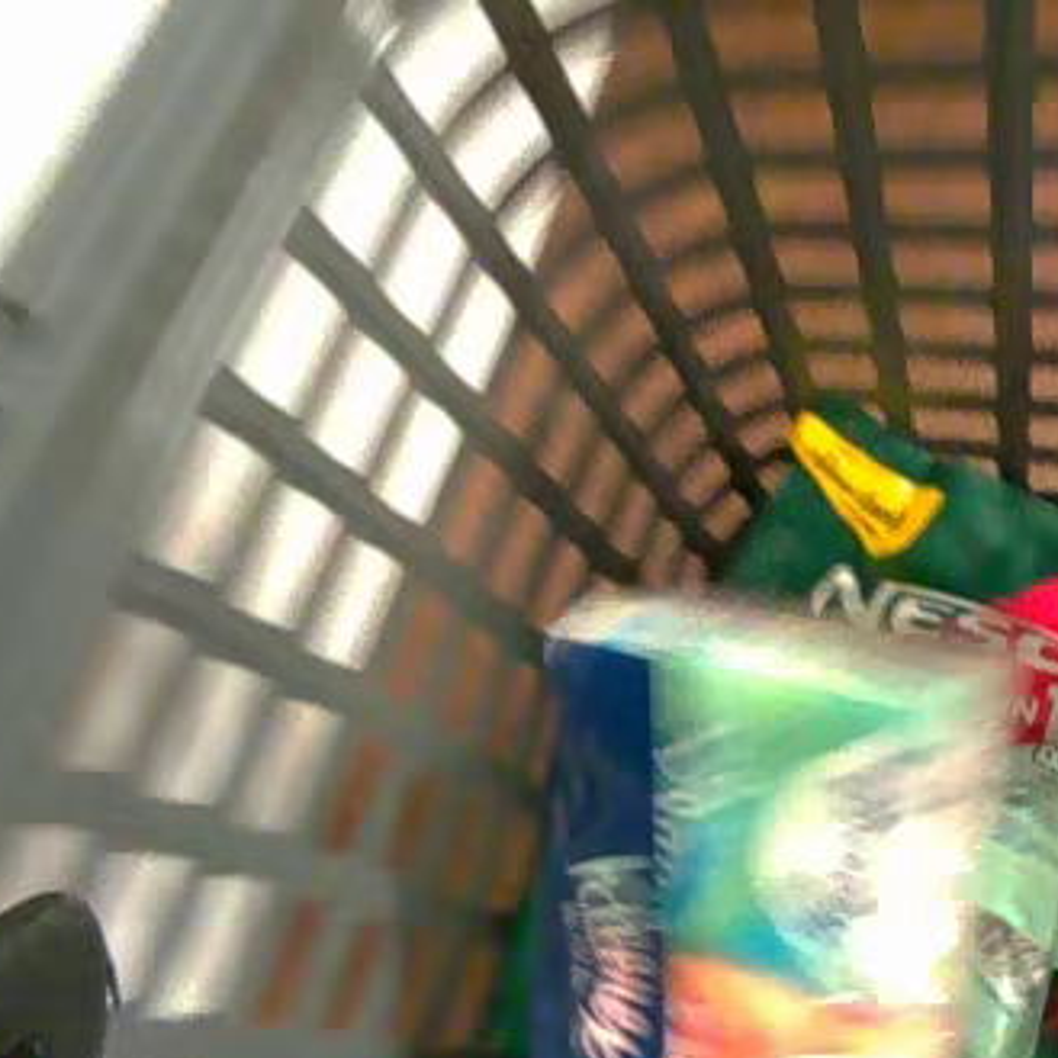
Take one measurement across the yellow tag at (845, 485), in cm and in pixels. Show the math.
Actual size ≈ 4.4 cm
Edges: (798, 457), (922, 532)
Size in pixels = √((922 − 798)² + (532 − 457)²) = 145 px
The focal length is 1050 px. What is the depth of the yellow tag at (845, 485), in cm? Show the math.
Depth = focal length × actual size / size in pixels = 1050 × 4.4 / 145 = 31.9 cm
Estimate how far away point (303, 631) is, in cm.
20.9
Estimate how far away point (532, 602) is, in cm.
27.9
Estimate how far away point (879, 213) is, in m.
0.26
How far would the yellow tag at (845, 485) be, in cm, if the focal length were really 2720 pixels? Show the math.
Depth = focal length × actual size / size in pixels = 2720 × 4.4 / 145 = 82.5 cm
